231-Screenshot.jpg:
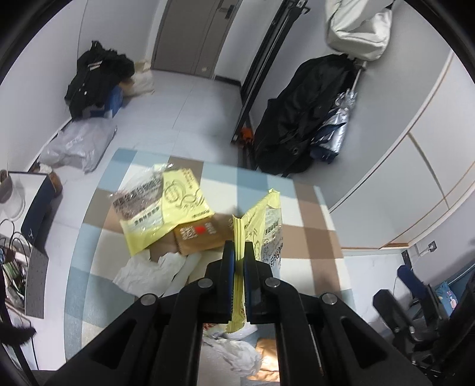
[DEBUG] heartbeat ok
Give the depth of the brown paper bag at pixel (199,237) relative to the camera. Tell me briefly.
Close to 0.223 metres.

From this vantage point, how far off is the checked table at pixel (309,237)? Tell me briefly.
Close to 0.301 metres.

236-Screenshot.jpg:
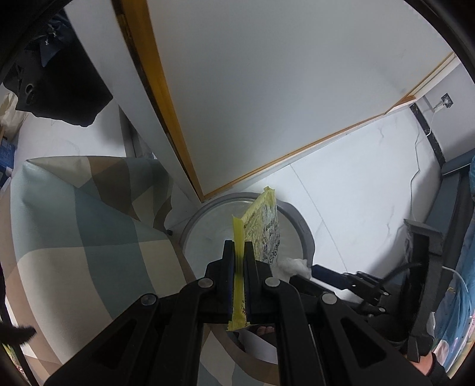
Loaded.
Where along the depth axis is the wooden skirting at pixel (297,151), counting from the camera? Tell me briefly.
Maybe 0.406 metres.

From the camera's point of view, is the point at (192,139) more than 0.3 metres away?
No

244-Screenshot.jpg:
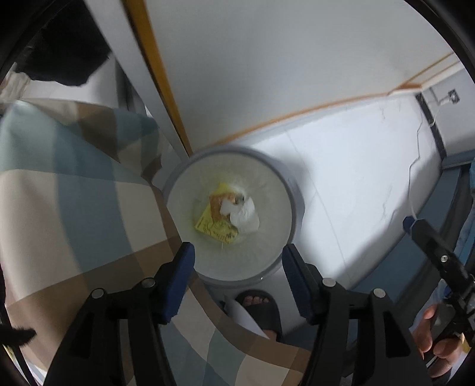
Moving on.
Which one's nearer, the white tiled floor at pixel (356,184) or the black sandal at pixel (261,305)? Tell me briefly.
It looks like the black sandal is nearer.

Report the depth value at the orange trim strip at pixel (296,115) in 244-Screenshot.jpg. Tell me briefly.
The camera is 0.345 metres from the orange trim strip at pixel (296,115) in 244-Screenshot.jpg.

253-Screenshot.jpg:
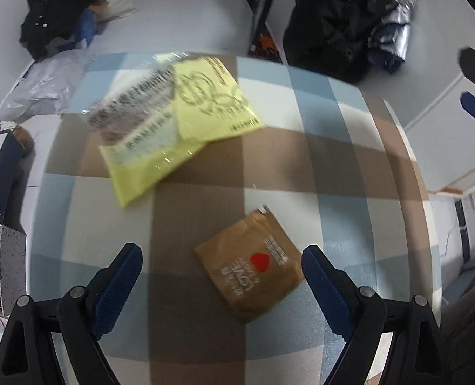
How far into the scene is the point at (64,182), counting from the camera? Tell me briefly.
It's about 0.121 metres away.

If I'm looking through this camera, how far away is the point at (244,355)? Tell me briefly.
Roughly 0.113 metres.

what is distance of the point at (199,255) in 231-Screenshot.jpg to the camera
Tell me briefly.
The depth is 0.220 metres.

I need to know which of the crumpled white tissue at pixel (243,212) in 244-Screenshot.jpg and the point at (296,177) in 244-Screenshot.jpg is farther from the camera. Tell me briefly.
My answer is the point at (296,177) in 244-Screenshot.jpg.

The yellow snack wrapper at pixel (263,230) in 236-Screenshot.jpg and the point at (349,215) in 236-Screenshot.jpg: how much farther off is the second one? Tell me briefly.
It's 0.367 metres farther away.

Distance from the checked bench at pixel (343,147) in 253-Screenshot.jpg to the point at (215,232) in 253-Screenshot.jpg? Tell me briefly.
~0.156 metres

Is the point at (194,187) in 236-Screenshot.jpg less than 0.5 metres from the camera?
Yes

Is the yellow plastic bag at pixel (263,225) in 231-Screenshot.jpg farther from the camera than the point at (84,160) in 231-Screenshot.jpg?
No

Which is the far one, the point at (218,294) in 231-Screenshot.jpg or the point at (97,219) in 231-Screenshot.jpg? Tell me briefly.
the point at (97,219) in 231-Screenshot.jpg

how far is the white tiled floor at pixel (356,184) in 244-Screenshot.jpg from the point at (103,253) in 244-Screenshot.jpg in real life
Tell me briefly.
About 0.636 metres apart.

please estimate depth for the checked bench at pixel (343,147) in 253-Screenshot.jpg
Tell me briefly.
Somewhere near 0.200 metres.

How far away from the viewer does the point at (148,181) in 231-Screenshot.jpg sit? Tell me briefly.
Around 0.230 metres.

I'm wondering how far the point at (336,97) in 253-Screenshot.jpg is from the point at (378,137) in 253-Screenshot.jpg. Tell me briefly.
roughly 0.074 metres

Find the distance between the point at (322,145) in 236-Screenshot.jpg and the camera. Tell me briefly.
It's about 0.513 metres away.

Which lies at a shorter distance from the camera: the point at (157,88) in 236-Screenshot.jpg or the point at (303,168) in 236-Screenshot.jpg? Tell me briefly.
That's the point at (157,88) in 236-Screenshot.jpg.

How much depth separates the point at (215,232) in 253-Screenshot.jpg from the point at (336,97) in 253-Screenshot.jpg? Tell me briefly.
Around 0.093 metres, I think.

